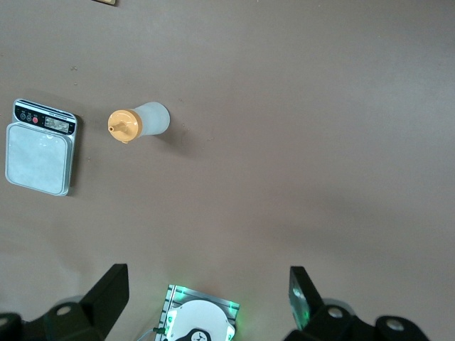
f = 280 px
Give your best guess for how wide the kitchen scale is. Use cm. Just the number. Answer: 16
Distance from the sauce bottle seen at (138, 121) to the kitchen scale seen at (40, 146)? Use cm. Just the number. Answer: 32
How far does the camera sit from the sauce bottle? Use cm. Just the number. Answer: 45
